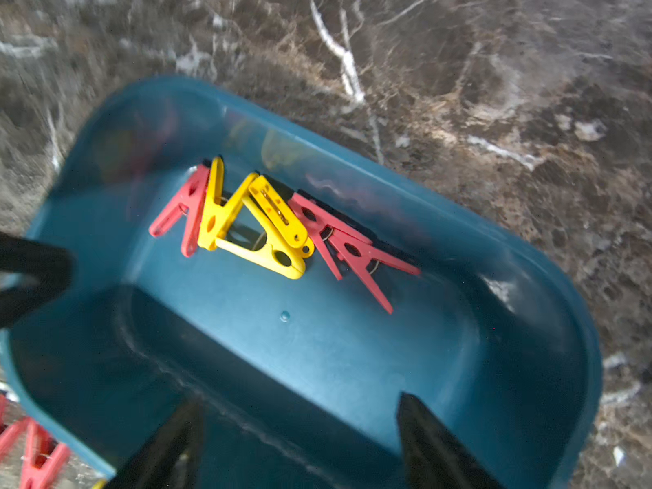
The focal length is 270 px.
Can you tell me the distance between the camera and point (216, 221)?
0.17 m

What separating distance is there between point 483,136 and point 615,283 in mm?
111

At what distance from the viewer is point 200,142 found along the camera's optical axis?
169 mm

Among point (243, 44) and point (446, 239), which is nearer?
point (446, 239)

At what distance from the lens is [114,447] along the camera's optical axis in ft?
0.38

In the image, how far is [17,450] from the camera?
0.559ft

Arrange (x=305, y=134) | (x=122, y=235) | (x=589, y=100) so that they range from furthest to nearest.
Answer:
(x=589, y=100) > (x=122, y=235) > (x=305, y=134)

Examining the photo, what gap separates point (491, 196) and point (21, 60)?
36.1cm

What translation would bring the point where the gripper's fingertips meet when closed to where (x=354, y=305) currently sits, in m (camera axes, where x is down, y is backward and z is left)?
(-0.017, -0.083, -0.027)

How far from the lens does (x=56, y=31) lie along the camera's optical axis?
19.7 cm

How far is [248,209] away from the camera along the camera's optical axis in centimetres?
18.2

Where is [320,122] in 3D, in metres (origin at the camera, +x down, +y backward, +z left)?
(-0.077, -0.190, 0.005)

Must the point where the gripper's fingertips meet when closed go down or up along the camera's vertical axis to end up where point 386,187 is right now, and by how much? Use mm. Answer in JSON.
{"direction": "up", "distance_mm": 75}

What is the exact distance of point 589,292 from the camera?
0.593ft

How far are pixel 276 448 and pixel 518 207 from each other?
7.99 inches

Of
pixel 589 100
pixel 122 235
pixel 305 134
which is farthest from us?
pixel 589 100

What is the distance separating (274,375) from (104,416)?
9.1 centimetres

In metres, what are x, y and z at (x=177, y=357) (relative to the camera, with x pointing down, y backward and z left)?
(0.069, -0.170, 0.099)

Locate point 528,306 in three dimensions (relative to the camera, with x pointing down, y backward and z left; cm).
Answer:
(2.6, -13.2, -8.8)

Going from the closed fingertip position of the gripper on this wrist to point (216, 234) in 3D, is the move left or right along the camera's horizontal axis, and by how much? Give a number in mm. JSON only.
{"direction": "left", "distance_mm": 61}

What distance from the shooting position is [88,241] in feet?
0.49

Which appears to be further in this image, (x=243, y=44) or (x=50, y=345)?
(x=243, y=44)

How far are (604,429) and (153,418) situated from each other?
255 mm

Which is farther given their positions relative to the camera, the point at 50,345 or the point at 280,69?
the point at 280,69

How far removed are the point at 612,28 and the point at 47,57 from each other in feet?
1.29

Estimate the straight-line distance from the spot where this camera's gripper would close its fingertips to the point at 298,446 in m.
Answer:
0.10

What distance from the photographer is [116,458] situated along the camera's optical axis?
0.11 m
